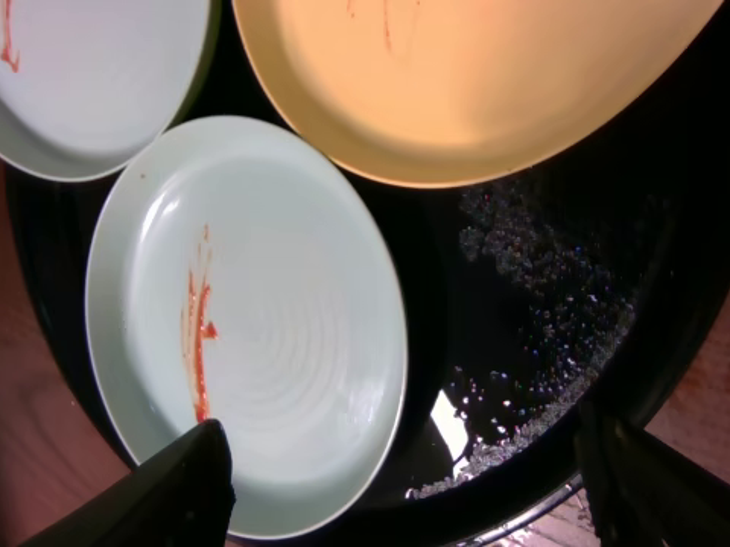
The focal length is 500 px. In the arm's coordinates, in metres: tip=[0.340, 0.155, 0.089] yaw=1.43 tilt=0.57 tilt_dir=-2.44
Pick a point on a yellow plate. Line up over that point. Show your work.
Yellow plate: at (441, 91)
Where the gripper would land: (506, 351)
Error right in the picture ≈ -0.022 m
Error up in the picture ≈ 0.094 m
Picture right, in the arm's axes = (cos(yaw), sin(yaw)) = (cos(1.43), sin(1.43)) = (0.140, 0.990)
Picture up, in the arm's axes = (-sin(yaw), cos(yaw)) = (-0.990, 0.140)
Move = error right × picture right + error up × picture up = -0.022 × (0.140, 0.990) + 0.094 × (-0.990, 0.140) = (-0.096, -0.009) m
Target = tip + move = (0.340, 0.155) + (-0.096, -0.009) = (0.244, 0.146) m
Length of the move = √((-0.096)² + (-0.009)²) = 0.096 m
Already lined up (within 0.02 m)? 0.096 ≥ 0.02, so no
